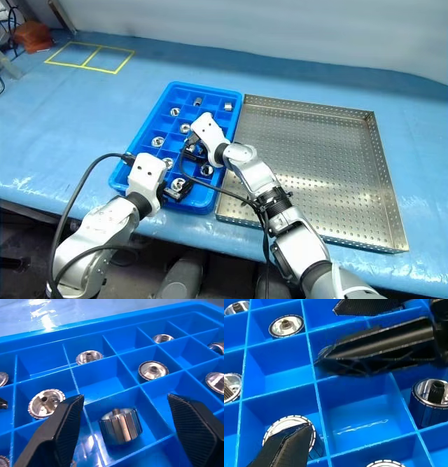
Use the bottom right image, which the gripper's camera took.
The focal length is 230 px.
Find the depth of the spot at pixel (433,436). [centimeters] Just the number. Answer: 13.8
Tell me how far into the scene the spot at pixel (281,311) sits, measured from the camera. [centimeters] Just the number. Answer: 23.2
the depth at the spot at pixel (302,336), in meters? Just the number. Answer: 0.202
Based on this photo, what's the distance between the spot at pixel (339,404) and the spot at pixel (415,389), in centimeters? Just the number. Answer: 6.4
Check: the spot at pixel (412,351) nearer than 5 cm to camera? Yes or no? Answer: no
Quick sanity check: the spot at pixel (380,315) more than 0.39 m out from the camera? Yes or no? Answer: no
